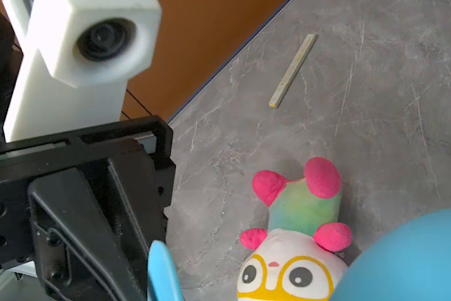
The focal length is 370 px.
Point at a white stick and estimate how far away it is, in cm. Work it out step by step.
Location: (308, 40)
Endpoints: (271, 107), (313, 33)
Span in pixels = sqrt((313 - 271)**2 + (107 - 33)**2) = 85 px
True span ~ 13.5 cm
Depth = focal length * true span / span in pixels = 370 * 13.5 / 85 = 58.8 cm
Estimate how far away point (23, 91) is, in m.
0.142
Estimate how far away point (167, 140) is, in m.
0.197
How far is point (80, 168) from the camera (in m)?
0.157
